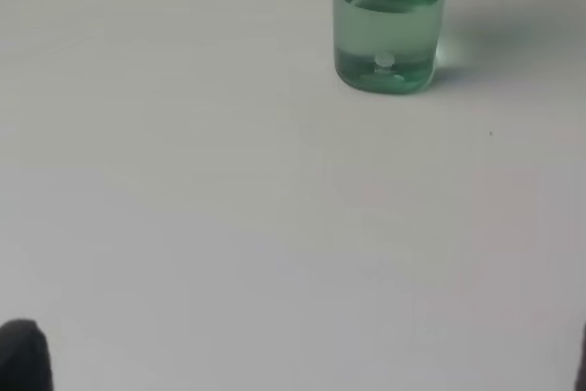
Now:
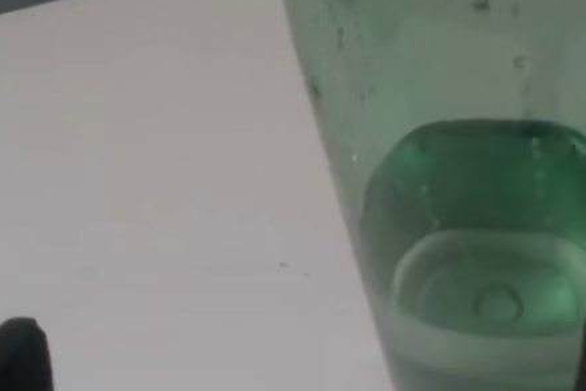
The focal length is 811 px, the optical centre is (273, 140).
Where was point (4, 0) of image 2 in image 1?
out of view
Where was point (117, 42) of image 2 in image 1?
out of view
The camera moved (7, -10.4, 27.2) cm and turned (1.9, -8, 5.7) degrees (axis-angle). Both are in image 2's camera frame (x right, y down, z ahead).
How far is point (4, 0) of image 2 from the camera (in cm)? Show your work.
Same point in image 1: out of view, so can't triangulate
Estimated depth ≈ 54.3 cm
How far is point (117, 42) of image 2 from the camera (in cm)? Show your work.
Same point in image 1: out of view, so can't triangulate
Estimated depth ≈ 38.2 cm
